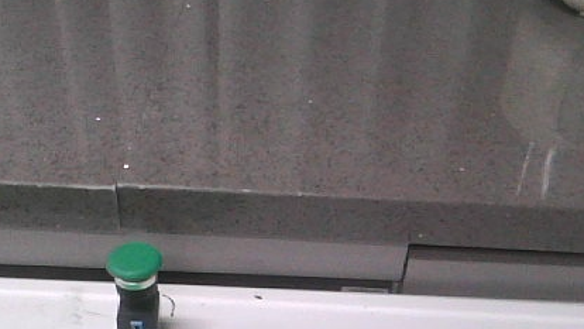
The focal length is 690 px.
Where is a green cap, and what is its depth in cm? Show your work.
Position in the image: (133, 261)
Edges: (107, 261), (161, 261)
Apparent size = 161 - 107 = 54 px
Physical size ≈ 3.7 cm
Distance from the camera = focal length * physical size / apparent size = 690 * 3.7 / 54 = 47.3 cm
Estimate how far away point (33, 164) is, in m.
0.539
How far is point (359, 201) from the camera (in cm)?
51.3
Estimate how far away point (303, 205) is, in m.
0.517
